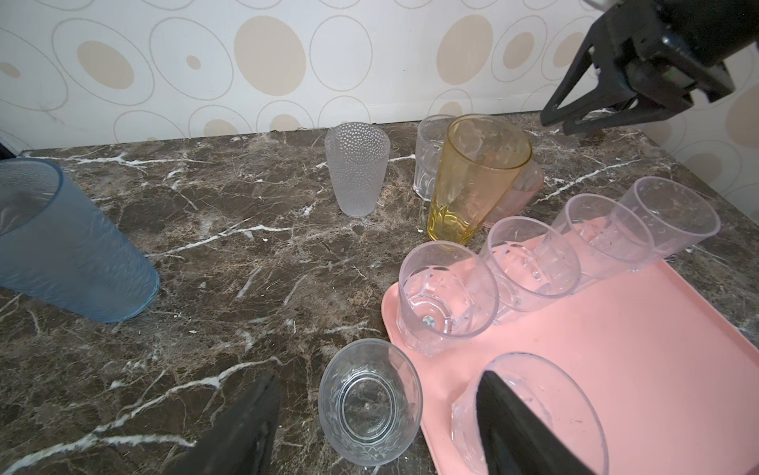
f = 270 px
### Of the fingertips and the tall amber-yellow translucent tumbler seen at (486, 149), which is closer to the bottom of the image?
the fingertips

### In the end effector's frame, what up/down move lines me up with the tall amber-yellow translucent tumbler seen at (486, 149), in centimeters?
up 3.7

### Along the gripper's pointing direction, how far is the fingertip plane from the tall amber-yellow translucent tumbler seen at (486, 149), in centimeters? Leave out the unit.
24.3

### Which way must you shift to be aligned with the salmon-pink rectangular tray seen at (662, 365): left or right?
right

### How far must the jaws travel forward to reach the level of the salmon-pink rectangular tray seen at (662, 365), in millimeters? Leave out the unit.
133

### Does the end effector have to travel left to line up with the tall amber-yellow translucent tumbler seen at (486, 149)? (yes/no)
no

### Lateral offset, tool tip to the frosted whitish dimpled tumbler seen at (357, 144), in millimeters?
left 20

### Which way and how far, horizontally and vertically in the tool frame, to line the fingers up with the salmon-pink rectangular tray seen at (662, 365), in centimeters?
right 31.1, then down 15.5

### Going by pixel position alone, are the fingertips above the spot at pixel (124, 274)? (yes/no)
no

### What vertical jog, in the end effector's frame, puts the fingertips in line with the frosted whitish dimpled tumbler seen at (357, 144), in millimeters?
up 35

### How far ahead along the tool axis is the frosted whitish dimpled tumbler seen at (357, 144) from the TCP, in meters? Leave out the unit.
0.290

